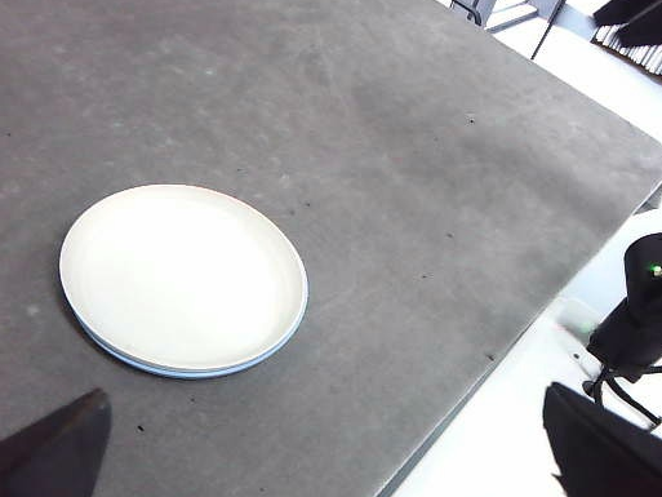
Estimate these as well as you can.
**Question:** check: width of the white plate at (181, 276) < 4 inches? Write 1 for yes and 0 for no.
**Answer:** 0

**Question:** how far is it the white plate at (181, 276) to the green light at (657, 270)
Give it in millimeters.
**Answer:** 419 millimeters.

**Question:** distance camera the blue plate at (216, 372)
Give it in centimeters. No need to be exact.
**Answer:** 47 centimeters.

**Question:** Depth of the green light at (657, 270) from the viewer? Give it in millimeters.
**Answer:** 512 millimeters.

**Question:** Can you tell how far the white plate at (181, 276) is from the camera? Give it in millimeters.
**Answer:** 529 millimeters.

